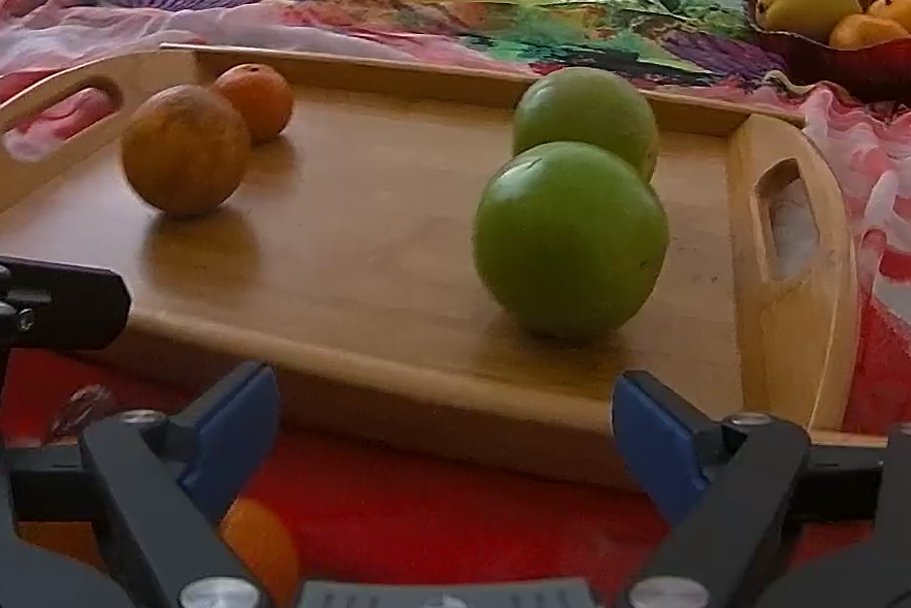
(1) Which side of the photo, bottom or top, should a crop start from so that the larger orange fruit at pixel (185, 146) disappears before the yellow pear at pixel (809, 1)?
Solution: bottom
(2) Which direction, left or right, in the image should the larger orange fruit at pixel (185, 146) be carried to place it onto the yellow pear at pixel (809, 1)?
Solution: right
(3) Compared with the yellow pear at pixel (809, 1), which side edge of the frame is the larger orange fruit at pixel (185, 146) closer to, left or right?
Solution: left
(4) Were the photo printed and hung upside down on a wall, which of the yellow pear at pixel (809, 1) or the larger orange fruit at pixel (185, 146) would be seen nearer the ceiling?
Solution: the larger orange fruit
